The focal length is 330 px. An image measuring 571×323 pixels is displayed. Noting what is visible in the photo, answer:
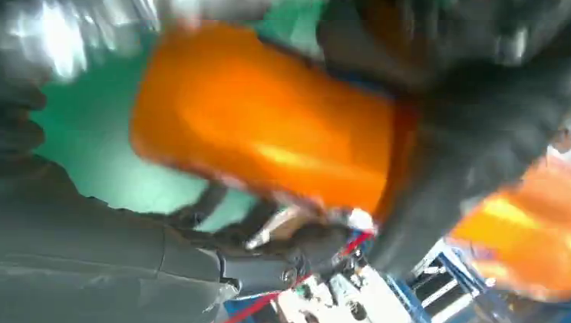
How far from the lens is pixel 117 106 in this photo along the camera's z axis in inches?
9.32

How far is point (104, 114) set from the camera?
0.236 metres

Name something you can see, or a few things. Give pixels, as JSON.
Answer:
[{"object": "bottle", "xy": [258, 125]}]

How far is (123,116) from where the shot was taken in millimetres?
247

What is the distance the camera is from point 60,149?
0.232 metres
